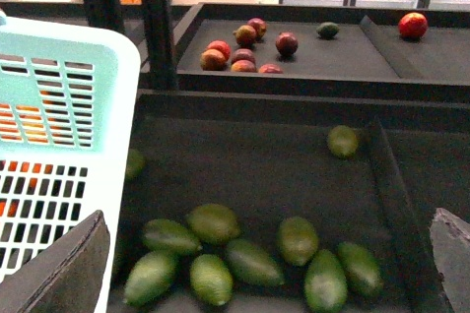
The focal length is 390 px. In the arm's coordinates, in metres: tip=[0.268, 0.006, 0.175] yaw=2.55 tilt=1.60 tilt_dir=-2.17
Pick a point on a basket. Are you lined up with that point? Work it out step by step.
Basket: at (24, 102)
Where the gripper would land if it went straight down: below the image
Error right in the image ≈ -0.226 m
Error up in the image ≈ 0.297 m
Image right, in the arm's axes = (cos(yaw), sin(yaw)) = (cos(2.55), sin(2.55)) = (-0.830, 0.558)
Image up, in the arm's axes = (-sin(yaw), cos(yaw)) = (-0.558, -0.830)
Move = error right × image right + error up × image up = -0.226 × (-0.830, 0.558) + 0.297 × (-0.558, -0.830) = (0.022, -0.373) m
Target = tip + move = (0.268, 0.006) + (0.022, -0.373) = (0.290, -0.367) m
Length of the move = √(0.022² + (-0.373)²) = 0.374 m
Lined up (within 0.02 m)? 0.374 ≥ 0.02, so no
